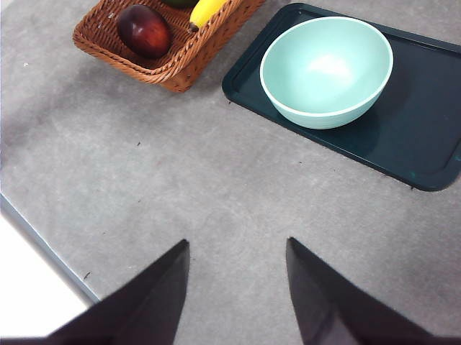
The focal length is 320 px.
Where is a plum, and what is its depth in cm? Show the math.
Position in the image: (144, 30)
Opposite edges: (128, 47), (161, 15)
Span in pixels = sqrt((161 - 128)^2 + (47 - 15)^2) = 46 px
Real span: about 5.8 cm
Depth = focal length * real span / span in pixels = 320 * 5.8 / 46 = 40.3 cm
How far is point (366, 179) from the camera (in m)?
0.307
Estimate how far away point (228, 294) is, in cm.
29.3
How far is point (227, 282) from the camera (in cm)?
29.8
